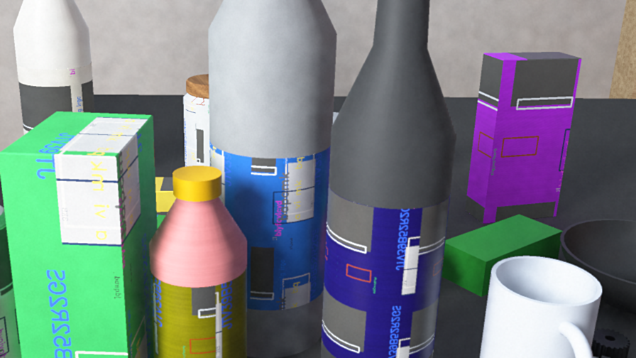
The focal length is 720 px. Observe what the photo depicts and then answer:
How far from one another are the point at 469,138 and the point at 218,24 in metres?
0.705

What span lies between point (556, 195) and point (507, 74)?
0.162 metres

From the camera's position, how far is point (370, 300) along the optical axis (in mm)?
434

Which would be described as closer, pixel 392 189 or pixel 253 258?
pixel 392 189

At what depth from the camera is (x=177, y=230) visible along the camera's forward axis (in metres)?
0.435

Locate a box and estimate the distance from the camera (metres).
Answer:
[521, 134], 0.760 metres

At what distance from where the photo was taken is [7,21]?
2.694 m

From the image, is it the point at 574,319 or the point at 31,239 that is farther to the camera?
the point at 574,319

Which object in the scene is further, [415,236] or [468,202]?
[468,202]

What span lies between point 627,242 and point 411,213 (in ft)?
1.202

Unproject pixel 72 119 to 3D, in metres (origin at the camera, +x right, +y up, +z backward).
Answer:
(-0.159, 0.038, -0.463)

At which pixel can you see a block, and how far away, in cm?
(495, 246), 64.7 cm

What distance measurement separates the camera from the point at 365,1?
2.754 metres

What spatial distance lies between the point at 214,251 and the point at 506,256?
0.307m

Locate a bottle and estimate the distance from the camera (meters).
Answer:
[199, 273], 0.432 meters

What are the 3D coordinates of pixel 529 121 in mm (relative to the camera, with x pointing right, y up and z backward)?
(225, 61, -758)

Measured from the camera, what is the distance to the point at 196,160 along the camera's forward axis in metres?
0.805

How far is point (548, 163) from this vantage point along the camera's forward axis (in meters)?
0.784

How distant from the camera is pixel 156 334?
46.0 cm

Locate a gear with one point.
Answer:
(610,344)

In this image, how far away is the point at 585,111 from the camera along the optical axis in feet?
4.261
